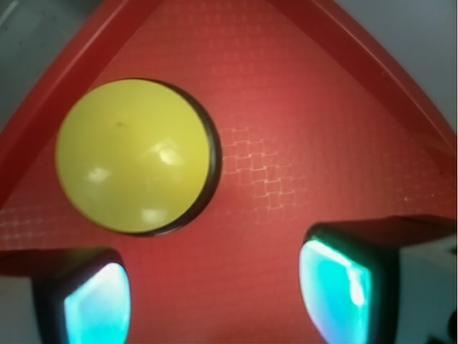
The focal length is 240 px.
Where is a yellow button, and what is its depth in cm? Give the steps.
Location: (133, 155)
Edge pixels: (78, 101), (186, 209)
Span in pixels = sqrt((186 - 78)^2 + (209 - 101)^2) = 153 px
Actual span ≈ 6.9 cm
Depth = focal length * actual span / span in pixels = 240 * 6.9 / 153 = 10.8 cm
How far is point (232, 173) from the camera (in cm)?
14.4
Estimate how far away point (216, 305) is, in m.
0.144
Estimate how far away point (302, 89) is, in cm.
15.0
